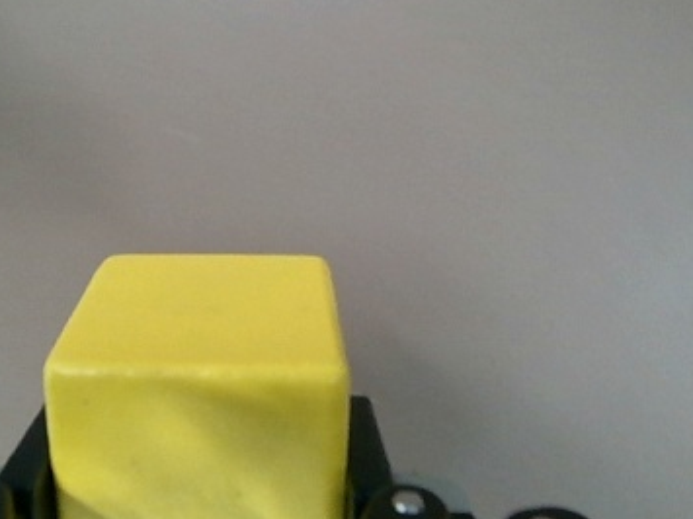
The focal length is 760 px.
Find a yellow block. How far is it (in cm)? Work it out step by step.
Location: (196, 375)
Opposite edges: (49, 435), (346, 435)
Size in pixels = 346 - 49 = 297 px
Physical size: about 4.9 cm
Distance = focal length * physical size / size in pixels = 760 * 4.9 / 297 = 12.5 cm
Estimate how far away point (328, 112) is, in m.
0.292
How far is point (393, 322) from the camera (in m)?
0.301
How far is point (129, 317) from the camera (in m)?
0.142
